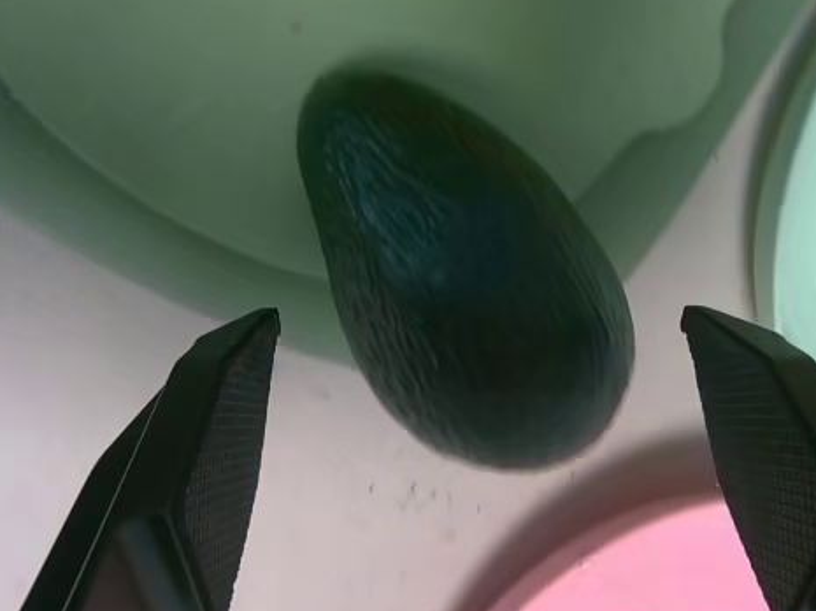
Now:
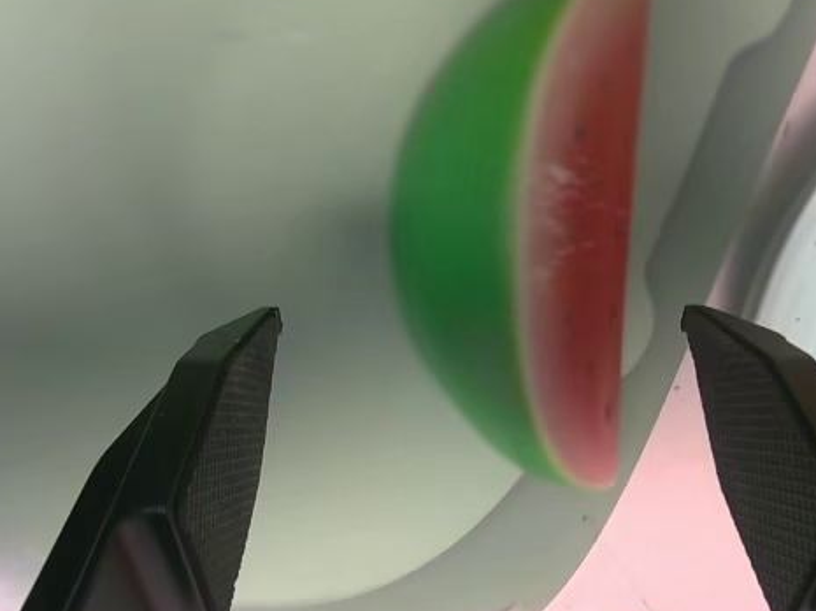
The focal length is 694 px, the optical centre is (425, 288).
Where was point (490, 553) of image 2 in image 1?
hidden
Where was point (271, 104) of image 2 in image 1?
out of view
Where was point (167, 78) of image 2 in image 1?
out of view
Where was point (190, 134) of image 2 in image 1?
out of view
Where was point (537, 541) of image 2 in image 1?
hidden
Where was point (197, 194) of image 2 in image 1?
out of view
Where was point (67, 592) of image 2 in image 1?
on the gripper
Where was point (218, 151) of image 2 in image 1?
out of view
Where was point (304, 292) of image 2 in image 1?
out of view
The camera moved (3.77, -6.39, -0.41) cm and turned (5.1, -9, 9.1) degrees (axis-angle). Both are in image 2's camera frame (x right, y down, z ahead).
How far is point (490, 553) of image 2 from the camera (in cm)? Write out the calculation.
In image 1: hidden, so can't triangulate
Depth by eye ≈ 18.8 cm
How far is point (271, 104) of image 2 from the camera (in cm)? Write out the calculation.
In image 1: out of view, so can't triangulate
Depth by eye ≈ 16.6 cm
